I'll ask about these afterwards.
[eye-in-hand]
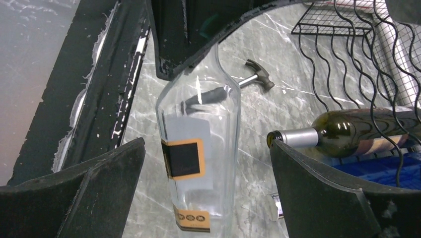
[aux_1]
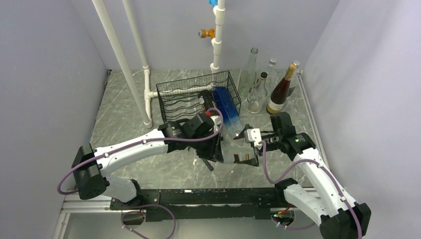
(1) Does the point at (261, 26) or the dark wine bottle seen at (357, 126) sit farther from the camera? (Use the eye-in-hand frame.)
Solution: The point at (261, 26) lies farther out.
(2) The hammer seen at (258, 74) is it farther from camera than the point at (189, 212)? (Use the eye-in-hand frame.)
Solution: yes
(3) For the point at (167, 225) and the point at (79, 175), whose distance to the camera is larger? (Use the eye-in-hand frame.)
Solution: I'd go with the point at (167, 225).
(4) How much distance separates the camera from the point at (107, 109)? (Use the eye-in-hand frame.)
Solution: Looks like 32.0 centimetres.
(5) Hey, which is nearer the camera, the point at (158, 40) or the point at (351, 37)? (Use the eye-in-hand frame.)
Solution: The closer one is the point at (158, 40).
